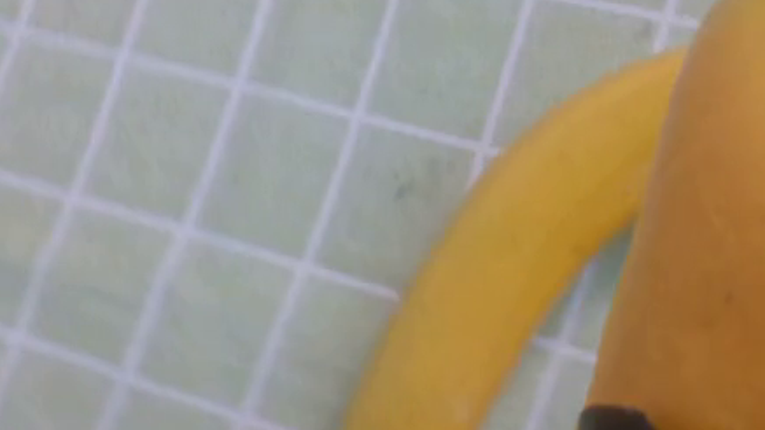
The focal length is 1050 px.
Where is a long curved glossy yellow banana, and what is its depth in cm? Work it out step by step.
Pixel: (561, 193)
Endpoints: (429, 257), (532, 330)
Apparent span = √((532 − 429)² + (330 − 257)²) = 126 px
Physical span ≈ 3.3 cm
Depth = focal length × physical span / apparent span = 1050 × 3.3 / 126 = 27.5 cm
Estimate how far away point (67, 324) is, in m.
0.324
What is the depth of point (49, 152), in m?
0.334
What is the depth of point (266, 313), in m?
0.311
